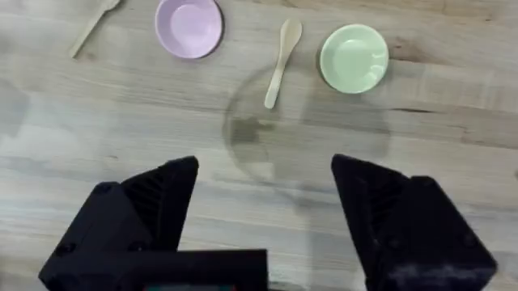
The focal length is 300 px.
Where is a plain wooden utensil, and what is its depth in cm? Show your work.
Pixel: (281, 61)
Opposite edges: (264, 102), (295, 19)
Size in the image = √((295 − 264)² + (102 − 19)²) = 89 px
Actual size ≈ 10.5 cm
Depth = focal length × actual size / size in the image = 300 × 10.5 / 89 = 35.4 cm
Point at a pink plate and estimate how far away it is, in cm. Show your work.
Pixel: (189, 27)
Opposite edges: (155, 29), (222, 29)
Size in the image = 222 − 155 = 67 px
Actual size ≈ 7.9 cm
Depth = focal length × actual size / size in the image = 300 × 7.9 / 67 = 35.4 cm
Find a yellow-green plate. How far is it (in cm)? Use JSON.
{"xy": [353, 56], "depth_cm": 35.0}
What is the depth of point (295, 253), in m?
0.41
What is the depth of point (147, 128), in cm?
38.2
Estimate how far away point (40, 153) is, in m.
0.40
